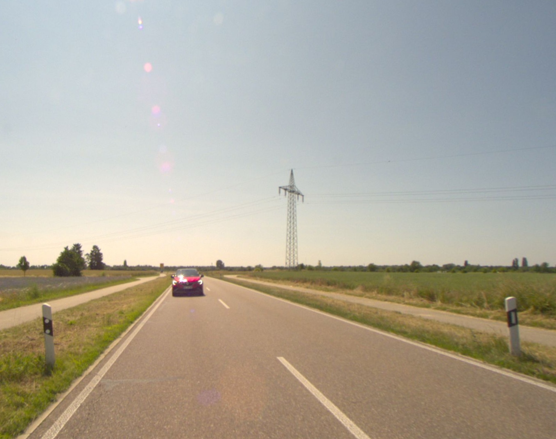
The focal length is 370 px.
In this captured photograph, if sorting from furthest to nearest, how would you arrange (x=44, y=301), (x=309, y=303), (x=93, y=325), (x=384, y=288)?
(x=384, y=288) > (x=44, y=301) > (x=309, y=303) > (x=93, y=325)

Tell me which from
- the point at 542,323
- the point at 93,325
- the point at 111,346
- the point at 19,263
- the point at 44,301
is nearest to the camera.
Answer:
the point at 111,346

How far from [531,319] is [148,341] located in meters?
12.6

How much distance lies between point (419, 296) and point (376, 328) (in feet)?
38.3

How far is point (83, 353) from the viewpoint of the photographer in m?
6.36

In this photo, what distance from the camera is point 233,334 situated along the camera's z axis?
9.01 meters

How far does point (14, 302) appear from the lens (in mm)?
15930

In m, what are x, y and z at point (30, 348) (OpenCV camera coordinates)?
(-5.66, 2.91, 7.21)

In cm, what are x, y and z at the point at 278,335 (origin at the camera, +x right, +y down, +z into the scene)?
(-4, 280, 902)

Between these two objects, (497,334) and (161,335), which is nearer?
(161,335)

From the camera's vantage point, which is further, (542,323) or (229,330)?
(542,323)

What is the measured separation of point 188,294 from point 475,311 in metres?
14.4

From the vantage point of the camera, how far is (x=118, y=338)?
796 cm

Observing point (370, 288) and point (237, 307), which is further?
point (370, 288)

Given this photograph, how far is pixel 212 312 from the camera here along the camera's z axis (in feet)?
43.7

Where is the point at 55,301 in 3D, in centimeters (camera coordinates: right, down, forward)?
(-1274, 456, 1865)

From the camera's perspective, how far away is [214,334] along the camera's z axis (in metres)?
8.96

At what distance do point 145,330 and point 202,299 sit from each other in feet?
30.7

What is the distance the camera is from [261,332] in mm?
9298

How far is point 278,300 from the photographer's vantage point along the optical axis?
18131 mm

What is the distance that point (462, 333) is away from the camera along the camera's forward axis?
11.0 meters

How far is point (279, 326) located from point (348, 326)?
1.82 meters

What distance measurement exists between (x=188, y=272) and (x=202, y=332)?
48.6ft
